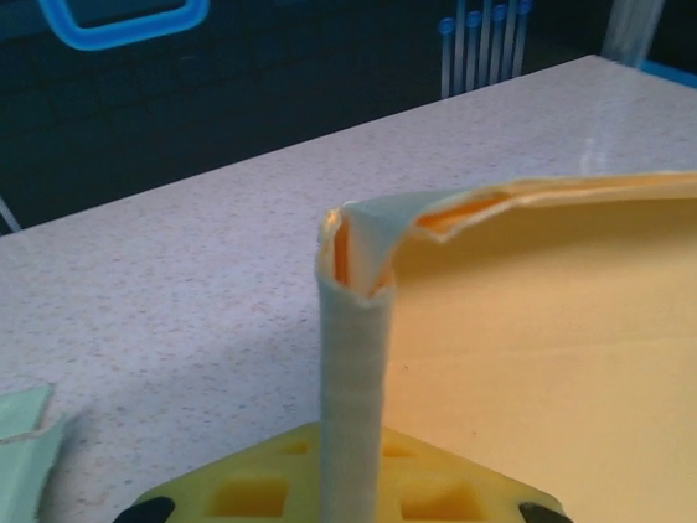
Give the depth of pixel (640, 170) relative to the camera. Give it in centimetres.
45.3
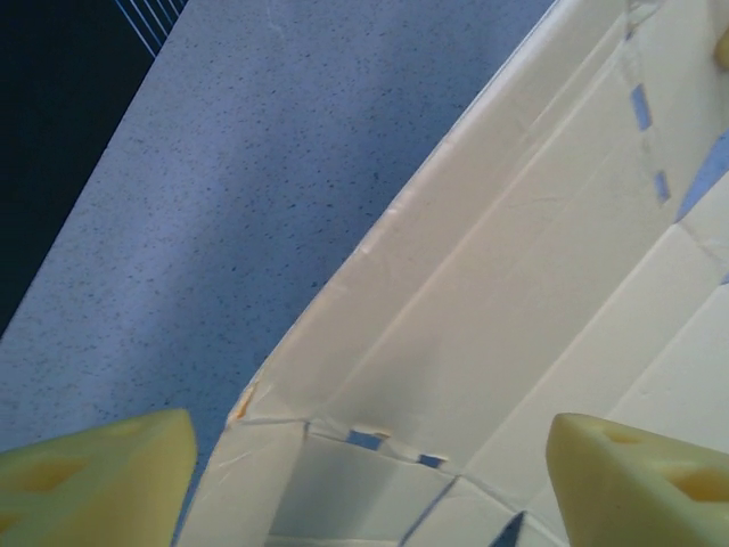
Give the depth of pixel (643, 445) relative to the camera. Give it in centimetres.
7.4
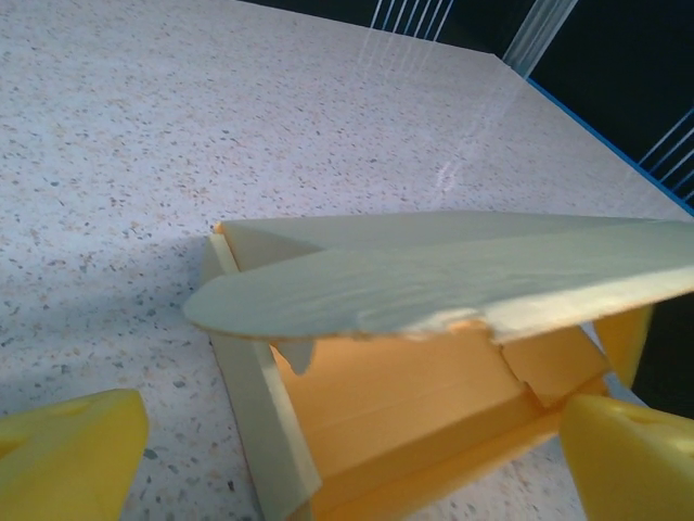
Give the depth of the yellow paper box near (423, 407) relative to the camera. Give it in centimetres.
18.8
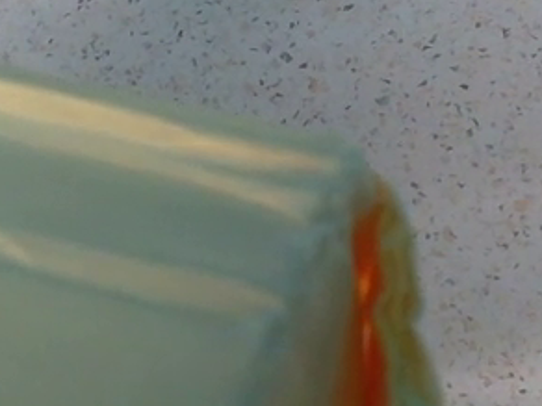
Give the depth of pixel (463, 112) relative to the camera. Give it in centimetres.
23.8
